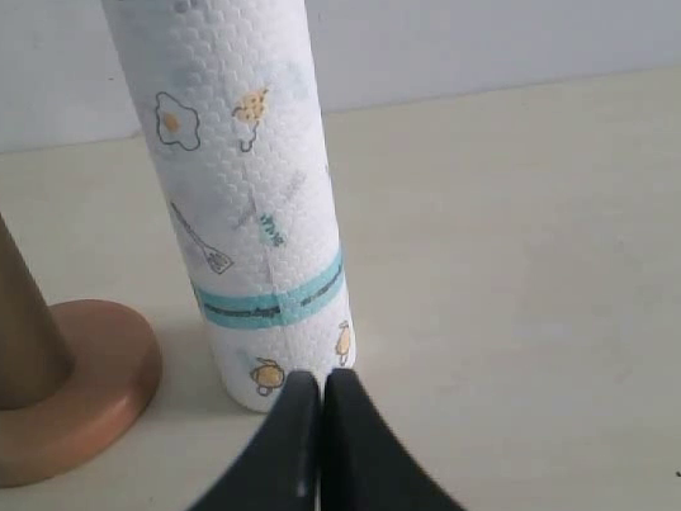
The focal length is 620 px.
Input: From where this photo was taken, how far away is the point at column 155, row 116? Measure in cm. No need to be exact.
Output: 26 cm
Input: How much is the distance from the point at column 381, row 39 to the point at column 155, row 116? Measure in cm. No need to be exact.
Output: 43 cm
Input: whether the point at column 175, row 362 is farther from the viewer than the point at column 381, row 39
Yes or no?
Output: No
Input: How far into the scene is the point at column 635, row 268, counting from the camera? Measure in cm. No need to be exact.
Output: 41 cm
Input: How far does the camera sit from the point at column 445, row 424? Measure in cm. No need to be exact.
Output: 33 cm
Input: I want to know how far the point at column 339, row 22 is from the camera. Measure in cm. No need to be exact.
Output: 63 cm
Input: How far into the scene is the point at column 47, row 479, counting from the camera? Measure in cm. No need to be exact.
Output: 33 cm
